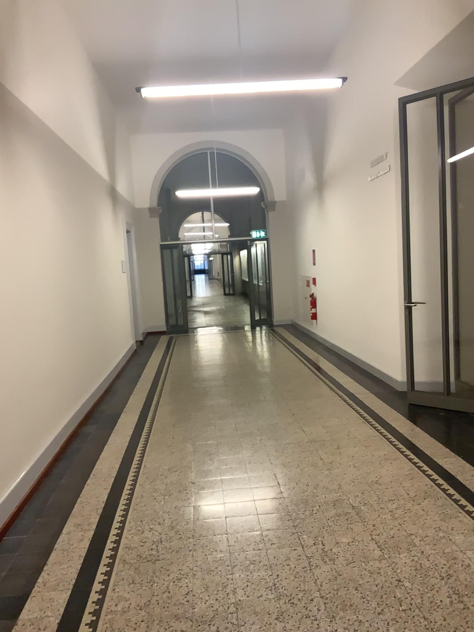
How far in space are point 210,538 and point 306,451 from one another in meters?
1.45

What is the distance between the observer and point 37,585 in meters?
2.65

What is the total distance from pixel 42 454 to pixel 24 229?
1738mm

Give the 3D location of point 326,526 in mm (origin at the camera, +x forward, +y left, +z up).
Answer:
(3068, -524, -1262)

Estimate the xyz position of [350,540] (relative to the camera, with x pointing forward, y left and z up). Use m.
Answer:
(2.89, -0.63, -1.27)

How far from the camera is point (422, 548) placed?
2781 millimetres

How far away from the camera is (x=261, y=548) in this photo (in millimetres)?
2877

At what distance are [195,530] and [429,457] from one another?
1928 millimetres

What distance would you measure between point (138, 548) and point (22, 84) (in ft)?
12.3

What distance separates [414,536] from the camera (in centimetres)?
290

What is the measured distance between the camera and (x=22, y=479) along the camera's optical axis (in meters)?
3.41

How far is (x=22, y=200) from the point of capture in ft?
13.3

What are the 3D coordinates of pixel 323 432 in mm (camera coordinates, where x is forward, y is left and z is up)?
(4707, -781, -1099)

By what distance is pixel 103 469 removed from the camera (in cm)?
412

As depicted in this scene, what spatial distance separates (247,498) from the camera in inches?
137

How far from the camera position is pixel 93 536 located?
3.11 m
